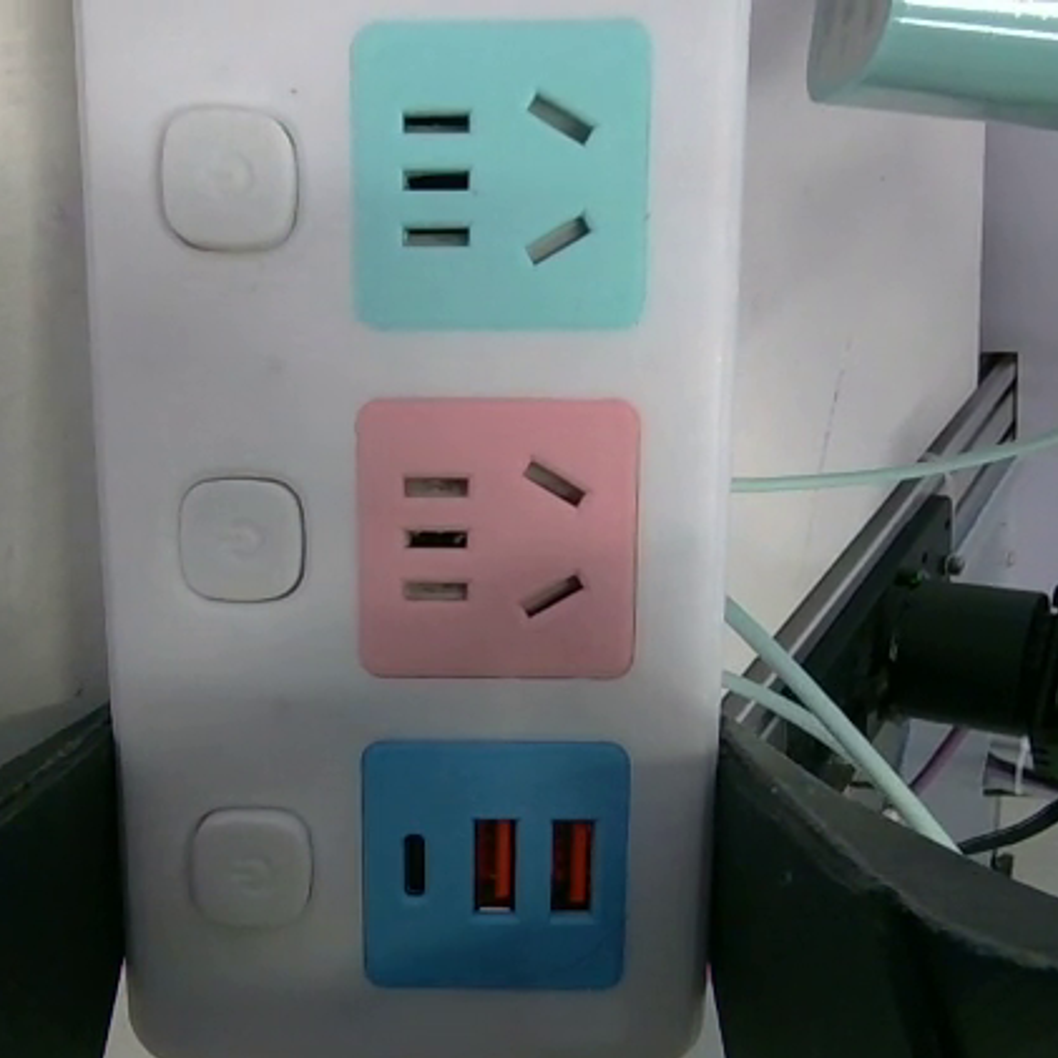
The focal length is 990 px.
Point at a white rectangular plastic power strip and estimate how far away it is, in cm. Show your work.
Pixel: (242, 355)
Edges: (104, 535), (725, 535)
Apparent span = 725 - 104 = 621 px
Actual span ~ 7.3 cm
Distance from the camera = focal length * actual span / apparent span = 990 * 7.3 / 621 = 11.6 cm
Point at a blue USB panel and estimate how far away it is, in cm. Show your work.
Pixel: (496, 863)
Edges: (365, 865), (627, 865)
Apparent span = 627 - 365 = 262 px
Actual span ~ 3.2 cm
Distance from the camera = focal length * actual span / apparent span = 990 * 3.2 / 262 = 12.1 cm
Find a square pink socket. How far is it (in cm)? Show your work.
Pixel: (501, 539)
Edges: (358, 539), (637, 539)
Apparent span = 637 - 358 = 279 px
Actual span ~ 3.3 cm
Distance from the camera = focal length * actual span / apparent span = 990 * 3.3 / 279 = 11.7 cm
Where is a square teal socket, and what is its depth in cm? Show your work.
Pixel: (501, 172)
Edges: (353, 174), (649, 174)
Apparent span = 649 - 353 = 296 px
Actual span ~ 3.3 cm
Distance from the camera = focal length * actual span / apparent span = 990 * 3.3 / 296 = 11.0 cm
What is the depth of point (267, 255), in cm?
11.1
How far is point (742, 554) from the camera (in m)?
0.326
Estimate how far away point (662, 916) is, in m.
0.121
